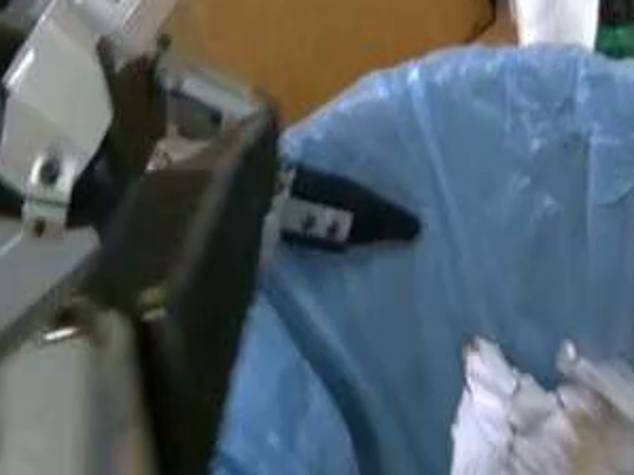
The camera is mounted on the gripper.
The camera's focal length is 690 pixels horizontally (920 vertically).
The spot at pixel [308, 321] is how far from the camera?
(1) 0.28 m (2) 0.07 m (3) 0.14 m
Answer: 1
Depth check: which is nearer the camera, the spot at pixel [552, 3] or the spot at pixel [414, 255]?
(1) the spot at pixel [552, 3] (2) the spot at pixel [414, 255]
Answer: 2
What is the distance between the spot at pixel [92, 166] and the spot at pixel [414, 255], measured point to point?
(1) 0.27 m (2) 0.13 m (3) 0.59 m
Answer: 2
is the camera less than 0.5 m away from the spot at pixel [107, 172]
(1) No (2) Yes
Answer: 2
Can you tell if the spot at pixel [395, 107] is more than 0.19 m away from the camera?
(1) Yes (2) No
Answer: 1
What's the range from the camera to the spot at pixel [488, 240]?
(1) 0.14 m (2) 1.07 m (3) 0.27 m (4) 0.54 m
Answer: 3
In the actual world, the spot at pixel [107, 172] is how far from the spot at pixel [308, 321]?
(1) 0.09 m (2) 0.19 m (3) 0.05 m
Answer: 1
What is the distance between the spot at pixel [395, 107] and the spot at pixel [488, 240], measured point to point?
(1) 0.04 m (2) 0.06 m
Answer: 2
